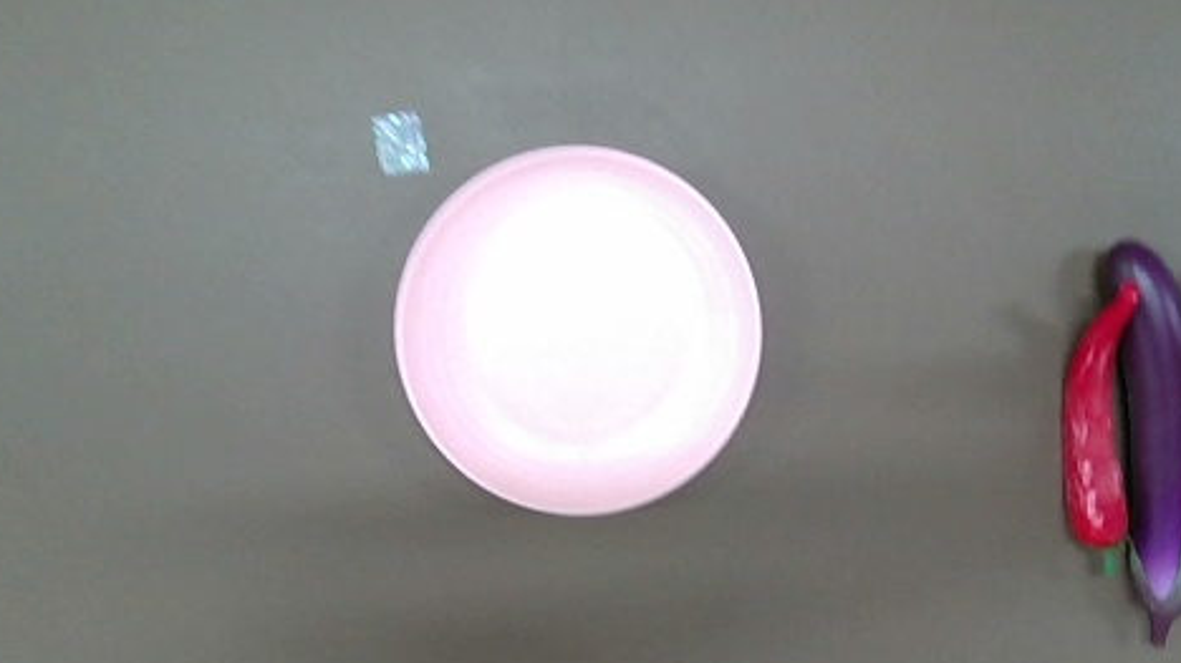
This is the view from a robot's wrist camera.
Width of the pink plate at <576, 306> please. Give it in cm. Probably around 20.0 cm.
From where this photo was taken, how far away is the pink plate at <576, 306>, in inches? Roughly 21.5 in.
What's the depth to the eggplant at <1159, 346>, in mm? Roughly 556 mm from the viewpoint.
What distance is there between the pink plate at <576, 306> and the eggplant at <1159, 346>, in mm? Straight line: 334 mm.
